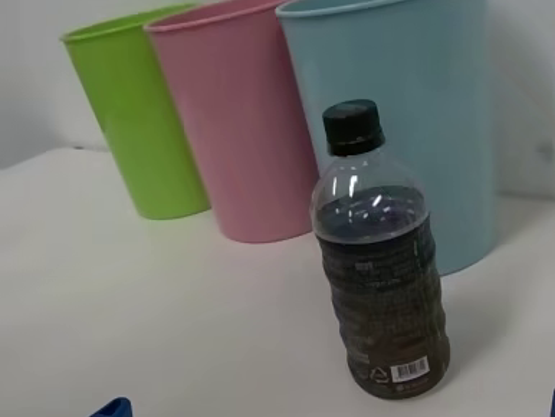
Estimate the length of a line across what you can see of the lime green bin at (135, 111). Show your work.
Physical size ≈ 26.6 cm
Edge pixels: (127, 16), (175, 218)
Apparent size = √((175 - 127)² + (218 - 16)²) = 208 px
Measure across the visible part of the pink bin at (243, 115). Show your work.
Physical size ≈ 26.7 cm
Edge pixels: (224, 2), (277, 241)
Apparent size = √((277 - 224)² + (241 - 2)²) = 245 px
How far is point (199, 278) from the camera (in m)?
0.551
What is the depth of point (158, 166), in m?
0.655
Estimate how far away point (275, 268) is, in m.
0.540
